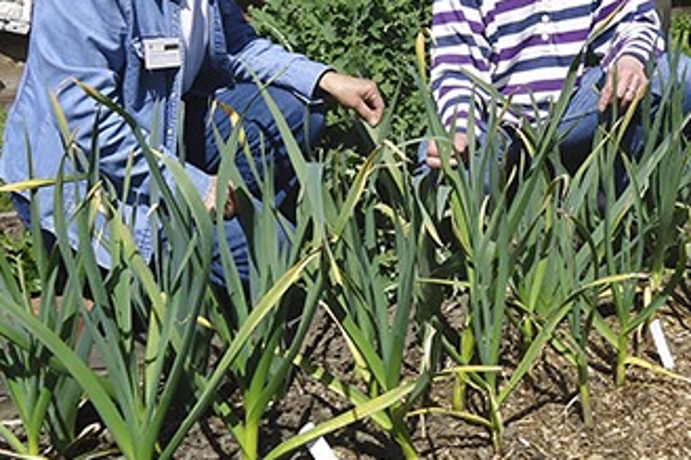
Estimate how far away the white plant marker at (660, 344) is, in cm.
241.6
